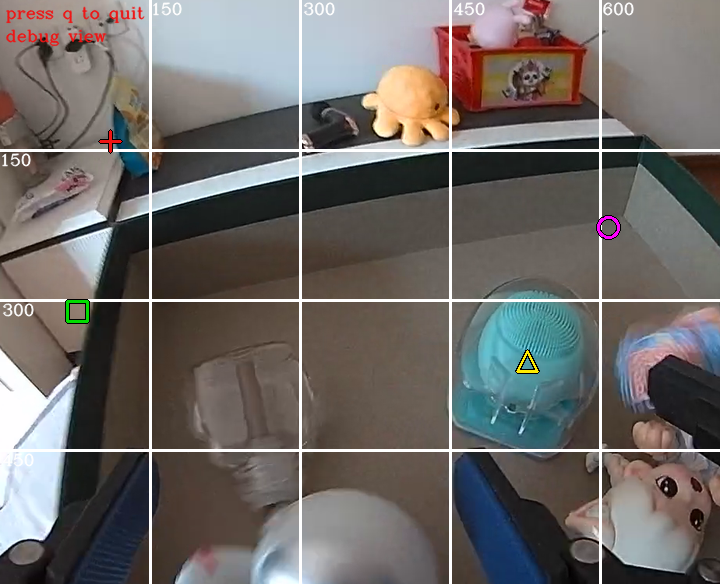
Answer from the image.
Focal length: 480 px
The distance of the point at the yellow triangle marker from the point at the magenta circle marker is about 14 cm.
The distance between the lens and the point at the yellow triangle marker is 16 cm.
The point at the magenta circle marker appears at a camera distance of 25 cm.
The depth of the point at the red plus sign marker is 103 cm.
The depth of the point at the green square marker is 97 cm.
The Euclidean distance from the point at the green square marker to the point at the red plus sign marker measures 43 cm.
